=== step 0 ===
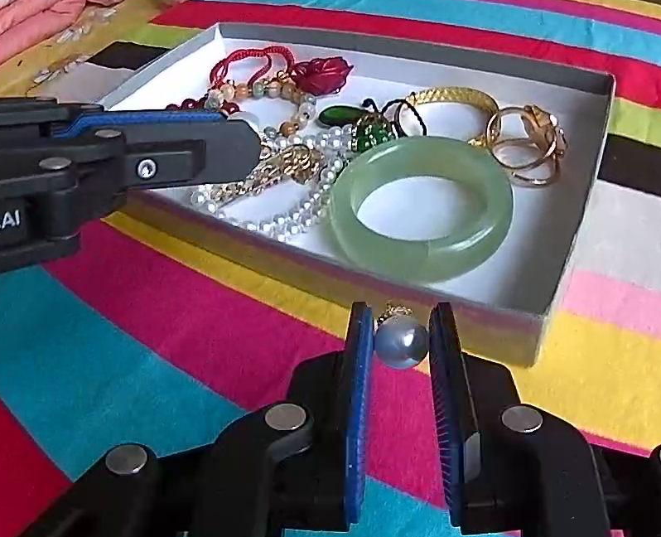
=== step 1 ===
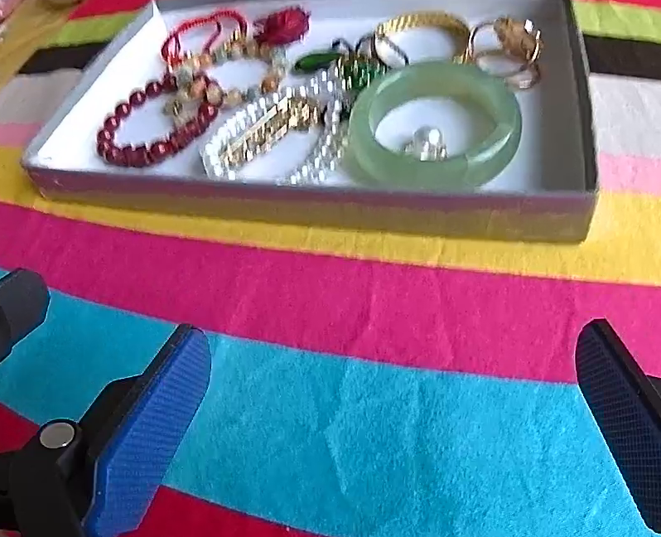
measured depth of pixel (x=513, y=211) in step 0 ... 7.8 in
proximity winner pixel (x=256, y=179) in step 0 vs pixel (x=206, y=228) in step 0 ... pixel (x=206, y=228) in step 0
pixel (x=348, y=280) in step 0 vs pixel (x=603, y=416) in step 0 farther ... pixel (x=348, y=280) in step 0
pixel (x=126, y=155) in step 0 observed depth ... 4.7 in
